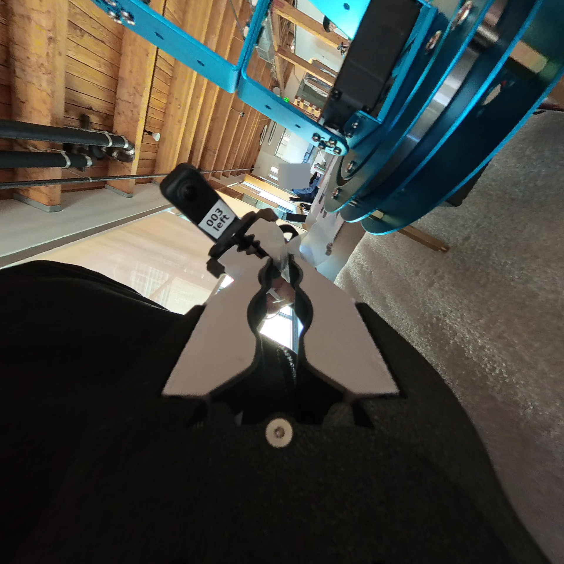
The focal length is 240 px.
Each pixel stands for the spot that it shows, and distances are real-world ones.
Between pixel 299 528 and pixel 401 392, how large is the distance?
4.0 cm

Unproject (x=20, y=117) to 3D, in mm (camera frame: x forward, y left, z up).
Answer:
(1966, 2174, 1368)

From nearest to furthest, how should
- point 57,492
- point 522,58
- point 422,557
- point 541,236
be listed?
point 422,557, point 522,58, point 541,236, point 57,492

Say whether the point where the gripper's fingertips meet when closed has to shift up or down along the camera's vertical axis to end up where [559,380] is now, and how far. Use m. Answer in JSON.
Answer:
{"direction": "down", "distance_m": 0.046}

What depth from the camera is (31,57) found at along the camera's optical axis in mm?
1795

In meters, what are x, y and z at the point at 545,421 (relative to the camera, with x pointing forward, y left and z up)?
(0.072, -0.081, -0.042)

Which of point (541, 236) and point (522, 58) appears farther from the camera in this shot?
point (541, 236)

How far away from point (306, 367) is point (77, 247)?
111.08 inches

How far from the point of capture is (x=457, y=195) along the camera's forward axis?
0.117 metres

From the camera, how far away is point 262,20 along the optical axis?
96mm

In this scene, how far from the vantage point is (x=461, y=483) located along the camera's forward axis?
0.155ft

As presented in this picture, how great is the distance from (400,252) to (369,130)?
98 mm

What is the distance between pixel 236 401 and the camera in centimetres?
7.0

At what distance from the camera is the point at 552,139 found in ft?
0.344

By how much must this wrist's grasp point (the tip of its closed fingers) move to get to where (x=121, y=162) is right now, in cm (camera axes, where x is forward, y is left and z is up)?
(305.9, 217.4, 160.9)

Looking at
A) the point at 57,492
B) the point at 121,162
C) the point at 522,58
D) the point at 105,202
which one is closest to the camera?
the point at 522,58

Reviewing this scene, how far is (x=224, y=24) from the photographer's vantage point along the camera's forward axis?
415.8cm

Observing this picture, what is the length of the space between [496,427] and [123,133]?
4.180 meters

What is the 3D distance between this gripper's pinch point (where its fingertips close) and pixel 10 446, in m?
0.234

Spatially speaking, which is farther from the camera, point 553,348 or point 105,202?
point 105,202

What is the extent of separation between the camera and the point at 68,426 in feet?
0.632

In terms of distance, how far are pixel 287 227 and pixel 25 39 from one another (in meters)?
2.982

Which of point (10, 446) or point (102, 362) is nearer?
point (10, 446)

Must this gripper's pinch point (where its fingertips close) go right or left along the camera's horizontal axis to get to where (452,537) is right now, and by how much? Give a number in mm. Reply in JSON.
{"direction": "right", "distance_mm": 29}

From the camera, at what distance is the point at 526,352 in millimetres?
83

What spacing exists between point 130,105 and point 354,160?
13.204 ft

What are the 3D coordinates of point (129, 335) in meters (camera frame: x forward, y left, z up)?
(0.276, 0.178, -0.063)
